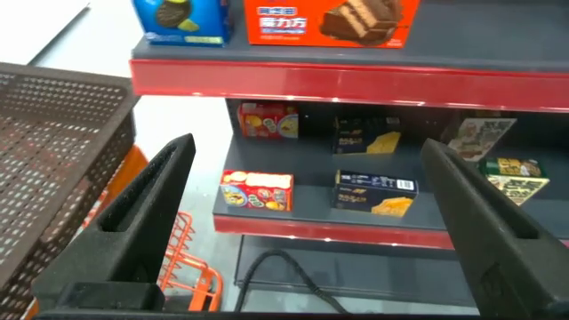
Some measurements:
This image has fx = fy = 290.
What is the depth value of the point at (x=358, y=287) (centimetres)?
108.8 centimetres.
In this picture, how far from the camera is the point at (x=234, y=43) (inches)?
13.3 inches.
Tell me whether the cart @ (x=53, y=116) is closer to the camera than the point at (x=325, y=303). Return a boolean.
True
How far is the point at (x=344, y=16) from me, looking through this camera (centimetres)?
29.9 centimetres.
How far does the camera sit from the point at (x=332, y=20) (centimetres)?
30.3 centimetres.
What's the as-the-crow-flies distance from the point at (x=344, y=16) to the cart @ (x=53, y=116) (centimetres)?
48.5 centimetres.
